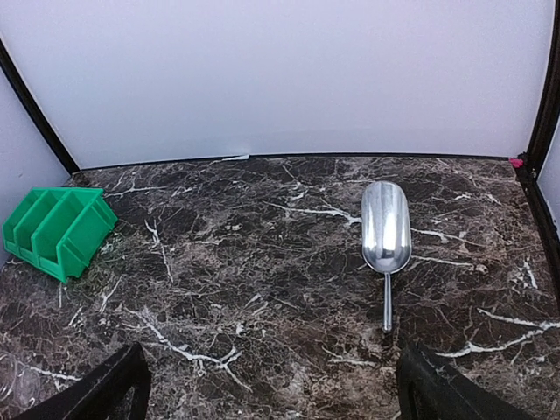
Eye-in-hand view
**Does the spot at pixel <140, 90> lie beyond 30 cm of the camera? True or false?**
True.

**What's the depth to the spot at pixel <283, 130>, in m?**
0.547 m.

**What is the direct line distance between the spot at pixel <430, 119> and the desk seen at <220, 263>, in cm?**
41.0 cm.

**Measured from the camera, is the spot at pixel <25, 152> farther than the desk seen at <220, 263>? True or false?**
True.

